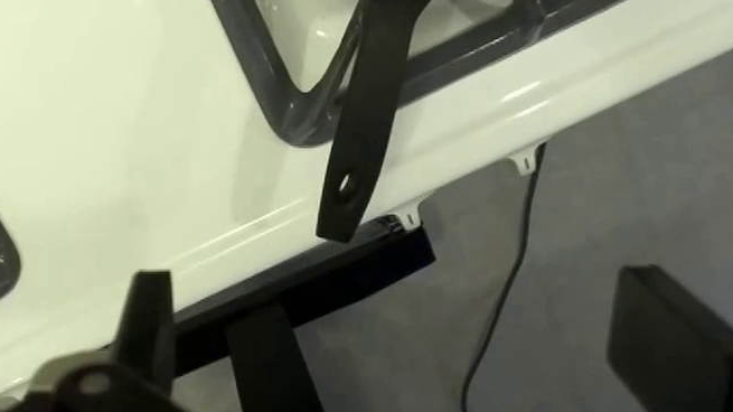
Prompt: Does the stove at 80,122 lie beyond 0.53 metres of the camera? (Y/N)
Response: N

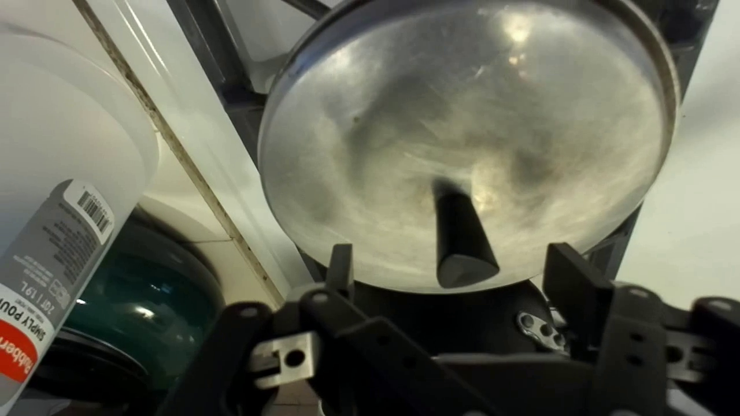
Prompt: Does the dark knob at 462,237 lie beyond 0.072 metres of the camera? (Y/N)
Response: Y

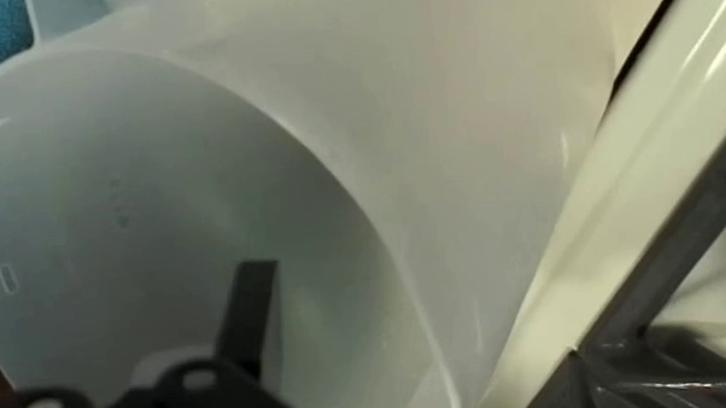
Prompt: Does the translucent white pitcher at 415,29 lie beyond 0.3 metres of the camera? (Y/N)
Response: N

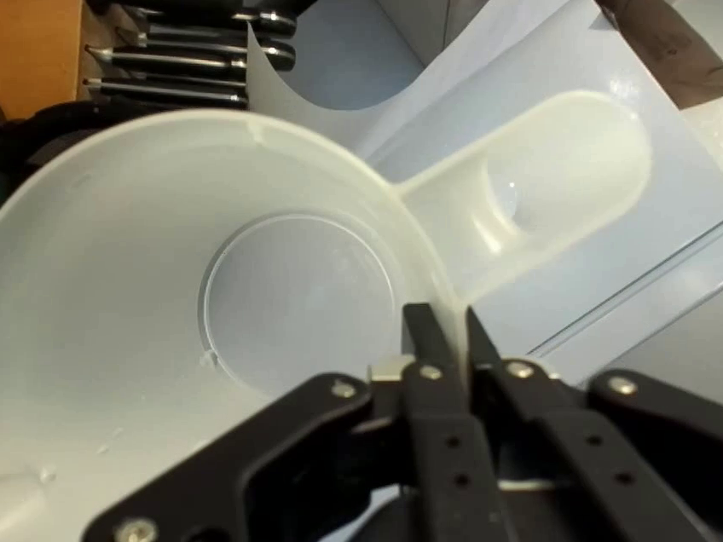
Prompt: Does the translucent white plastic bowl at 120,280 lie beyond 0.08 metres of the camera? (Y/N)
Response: Y

